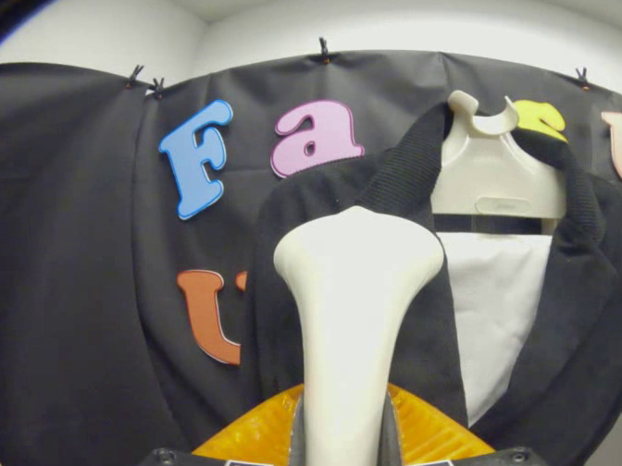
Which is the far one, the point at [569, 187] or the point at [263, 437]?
the point at [569, 187]
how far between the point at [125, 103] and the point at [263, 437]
111.7 cm
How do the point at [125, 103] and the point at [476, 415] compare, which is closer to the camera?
the point at [476, 415]
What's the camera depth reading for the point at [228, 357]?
74.1 cm
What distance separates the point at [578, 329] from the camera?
16.0 cm
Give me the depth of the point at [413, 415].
9.3 cm
